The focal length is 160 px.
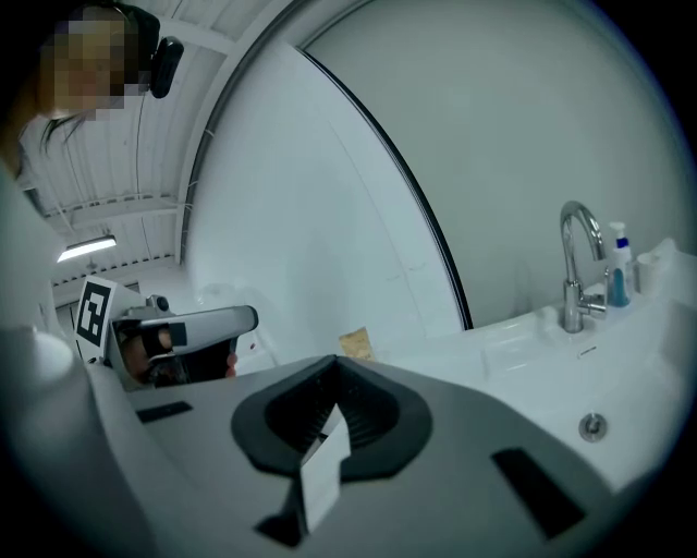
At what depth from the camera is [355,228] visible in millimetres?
454

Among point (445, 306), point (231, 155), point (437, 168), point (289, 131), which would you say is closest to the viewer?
point (445, 306)

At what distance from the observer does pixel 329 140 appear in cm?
42.9

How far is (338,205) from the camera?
0.47 m

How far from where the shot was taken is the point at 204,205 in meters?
1.21

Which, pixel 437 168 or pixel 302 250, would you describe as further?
pixel 302 250

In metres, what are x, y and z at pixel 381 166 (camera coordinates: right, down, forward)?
(0.093, -0.288, 0.371)

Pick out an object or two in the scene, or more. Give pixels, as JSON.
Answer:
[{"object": "chrome tap", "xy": [573, 298]}, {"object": "small blue-capped bottle", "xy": [616, 268]}]

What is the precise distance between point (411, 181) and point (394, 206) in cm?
9.3

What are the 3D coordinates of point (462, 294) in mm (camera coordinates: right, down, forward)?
(333, 48, 410)

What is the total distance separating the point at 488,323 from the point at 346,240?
51.5 centimetres

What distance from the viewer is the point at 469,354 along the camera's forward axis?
30.9 cm

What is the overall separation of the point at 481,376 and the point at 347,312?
1.317 ft

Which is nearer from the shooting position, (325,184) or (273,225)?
(325,184)

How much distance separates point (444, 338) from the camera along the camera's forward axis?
0.37 metres

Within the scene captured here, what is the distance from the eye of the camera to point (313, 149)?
0.47 meters

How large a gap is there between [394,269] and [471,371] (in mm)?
300

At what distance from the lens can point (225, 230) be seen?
0.96 m
